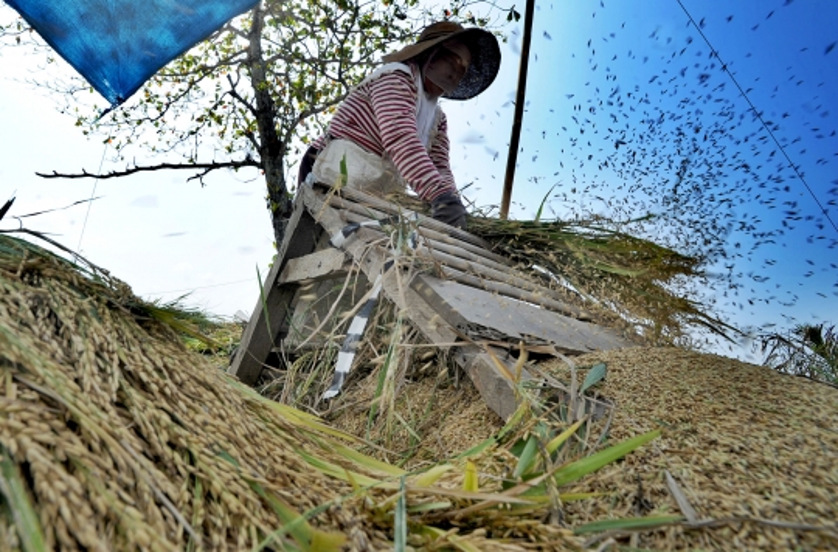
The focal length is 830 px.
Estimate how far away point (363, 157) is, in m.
2.09
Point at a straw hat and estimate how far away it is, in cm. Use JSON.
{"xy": [475, 47], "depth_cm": 227.7}
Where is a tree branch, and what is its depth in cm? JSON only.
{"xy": [157, 168], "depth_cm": 414.4}
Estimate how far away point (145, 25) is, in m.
2.39
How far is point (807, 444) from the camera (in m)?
1.16
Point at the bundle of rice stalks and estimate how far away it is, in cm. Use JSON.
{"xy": [605, 272], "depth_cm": 188.6}
